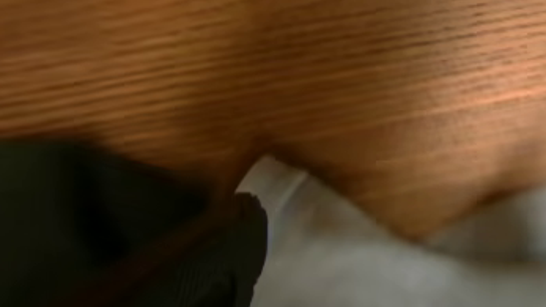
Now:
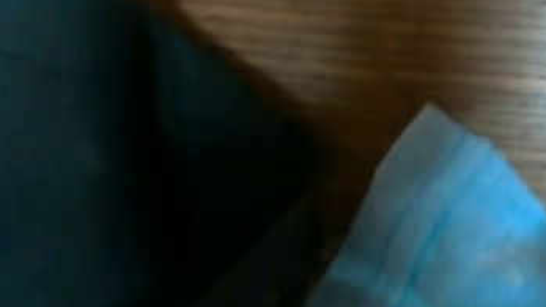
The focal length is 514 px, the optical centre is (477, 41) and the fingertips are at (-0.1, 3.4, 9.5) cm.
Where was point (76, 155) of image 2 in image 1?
[48, 238]
